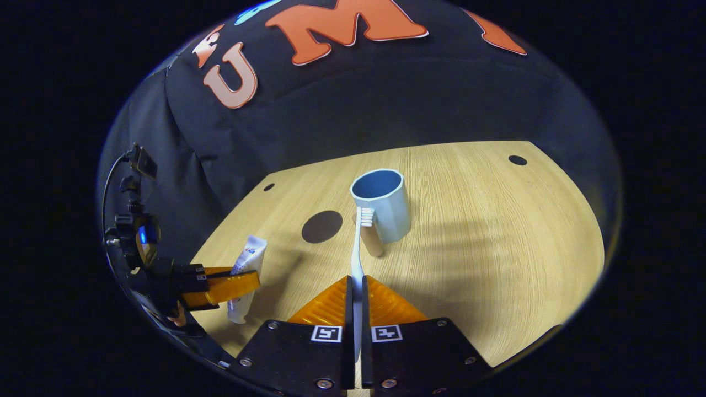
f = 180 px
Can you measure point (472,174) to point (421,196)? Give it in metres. 0.144 m.
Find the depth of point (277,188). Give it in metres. 0.639 m.
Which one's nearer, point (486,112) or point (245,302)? Point (245,302).
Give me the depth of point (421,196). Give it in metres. 0.337 m.
